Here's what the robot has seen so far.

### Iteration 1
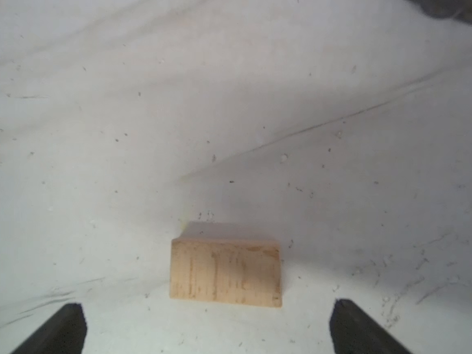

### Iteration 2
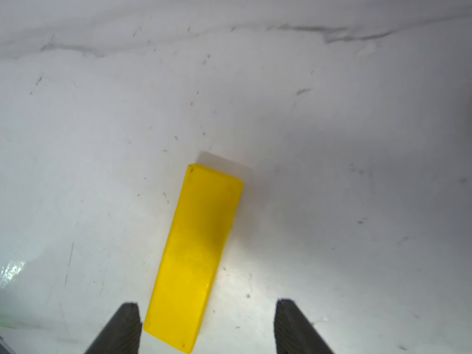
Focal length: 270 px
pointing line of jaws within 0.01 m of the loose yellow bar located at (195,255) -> no
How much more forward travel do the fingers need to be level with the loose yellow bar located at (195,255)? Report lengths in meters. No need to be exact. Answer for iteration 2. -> 0.05
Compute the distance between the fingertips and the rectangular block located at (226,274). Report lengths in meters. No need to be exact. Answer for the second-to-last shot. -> 0.05
